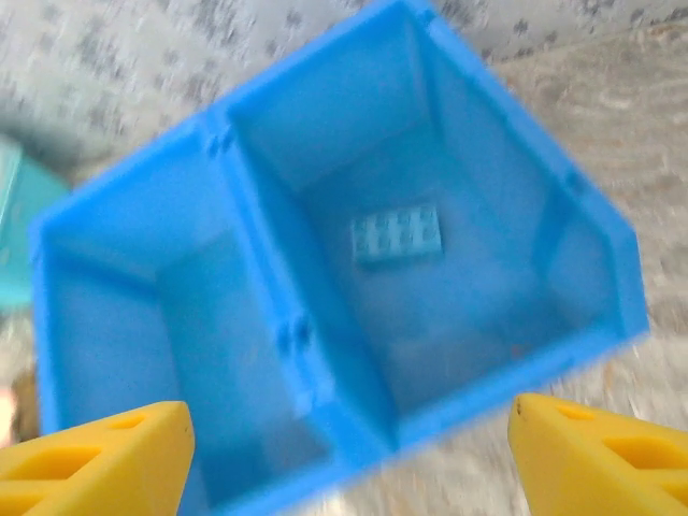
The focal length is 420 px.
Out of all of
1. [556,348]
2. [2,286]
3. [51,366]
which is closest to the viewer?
[556,348]

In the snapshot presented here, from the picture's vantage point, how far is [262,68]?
0.375 metres

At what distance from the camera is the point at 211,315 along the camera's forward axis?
348 mm

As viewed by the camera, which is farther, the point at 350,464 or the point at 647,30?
the point at 647,30

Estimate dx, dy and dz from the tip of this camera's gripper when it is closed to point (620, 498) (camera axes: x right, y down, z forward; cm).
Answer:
(3.7, -0.2, -3.6)

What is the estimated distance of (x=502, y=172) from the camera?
0.826 feet

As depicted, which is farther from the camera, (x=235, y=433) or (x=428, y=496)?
(x=235, y=433)

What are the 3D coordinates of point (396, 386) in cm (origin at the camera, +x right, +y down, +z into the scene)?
(3.4, 8.6, 28.3)

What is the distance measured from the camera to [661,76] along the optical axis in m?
0.305

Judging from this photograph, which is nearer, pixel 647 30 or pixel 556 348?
pixel 556 348

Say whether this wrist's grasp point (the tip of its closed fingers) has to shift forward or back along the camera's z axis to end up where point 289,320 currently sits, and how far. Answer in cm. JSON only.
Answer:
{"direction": "forward", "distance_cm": 11.0}

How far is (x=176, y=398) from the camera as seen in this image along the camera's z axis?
32.3 cm

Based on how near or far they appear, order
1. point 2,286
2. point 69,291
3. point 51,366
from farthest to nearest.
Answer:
point 2,286 > point 69,291 > point 51,366

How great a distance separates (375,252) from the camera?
0.301m

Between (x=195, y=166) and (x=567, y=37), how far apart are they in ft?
1.049

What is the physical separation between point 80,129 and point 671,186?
0.534m

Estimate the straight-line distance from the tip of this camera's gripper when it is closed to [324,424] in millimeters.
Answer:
110

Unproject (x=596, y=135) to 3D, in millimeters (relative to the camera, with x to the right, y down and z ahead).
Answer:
(183, -90, 304)

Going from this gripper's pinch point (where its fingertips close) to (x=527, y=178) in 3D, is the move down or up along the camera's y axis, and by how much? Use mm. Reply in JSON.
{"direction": "up", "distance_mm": 78}

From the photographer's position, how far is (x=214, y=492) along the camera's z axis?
295 mm

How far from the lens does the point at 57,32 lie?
33.5 centimetres

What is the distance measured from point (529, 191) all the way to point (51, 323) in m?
0.292

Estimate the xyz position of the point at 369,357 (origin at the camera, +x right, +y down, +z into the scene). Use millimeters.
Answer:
(16, 66, 282)

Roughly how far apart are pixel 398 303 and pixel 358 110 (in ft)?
0.483

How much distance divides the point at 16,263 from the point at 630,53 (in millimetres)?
549

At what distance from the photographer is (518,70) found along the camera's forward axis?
34.5 cm

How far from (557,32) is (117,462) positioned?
414 millimetres
